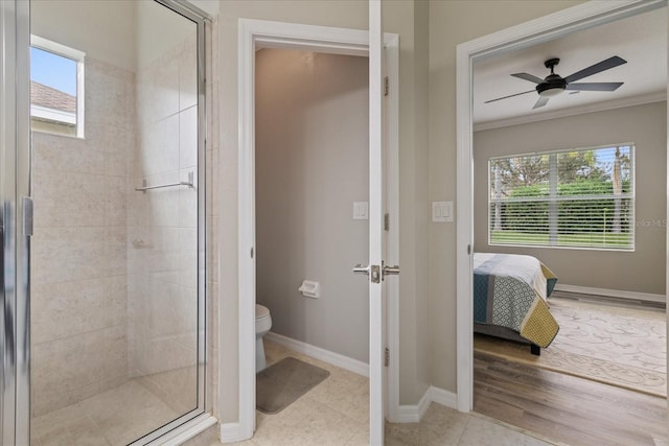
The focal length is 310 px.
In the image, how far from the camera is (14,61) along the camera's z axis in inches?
41.9

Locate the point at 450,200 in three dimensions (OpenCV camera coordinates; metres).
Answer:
(0.66, -0.13, 1.79)

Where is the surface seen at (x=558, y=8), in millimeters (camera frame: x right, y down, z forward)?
(1091, -1043, 1516)

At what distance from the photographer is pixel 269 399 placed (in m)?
1.87

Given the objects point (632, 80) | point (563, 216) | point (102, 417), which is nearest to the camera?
point (102, 417)

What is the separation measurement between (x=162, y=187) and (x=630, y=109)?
561 centimetres

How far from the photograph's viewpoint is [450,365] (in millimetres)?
1804

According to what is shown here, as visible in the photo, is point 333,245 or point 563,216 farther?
point 563,216

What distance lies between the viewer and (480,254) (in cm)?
373

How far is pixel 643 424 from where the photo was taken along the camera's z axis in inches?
64.6

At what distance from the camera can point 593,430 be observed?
1.60 m

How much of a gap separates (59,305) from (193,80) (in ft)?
4.56

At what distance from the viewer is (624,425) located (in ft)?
5.37

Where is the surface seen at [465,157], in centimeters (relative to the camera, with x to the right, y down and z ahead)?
(73, -37, 173)

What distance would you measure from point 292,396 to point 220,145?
151 cm

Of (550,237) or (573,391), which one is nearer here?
(573,391)

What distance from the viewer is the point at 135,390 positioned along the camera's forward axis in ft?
5.76

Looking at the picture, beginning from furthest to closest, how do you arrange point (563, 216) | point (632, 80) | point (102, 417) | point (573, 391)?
1. point (563, 216)
2. point (632, 80)
3. point (573, 391)
4. point (102, 417)

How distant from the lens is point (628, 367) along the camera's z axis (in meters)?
2.30

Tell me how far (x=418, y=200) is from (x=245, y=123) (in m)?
0.98

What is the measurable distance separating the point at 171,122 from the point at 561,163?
5.22m

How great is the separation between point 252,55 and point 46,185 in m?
1.24

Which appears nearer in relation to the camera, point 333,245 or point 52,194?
point 52,194
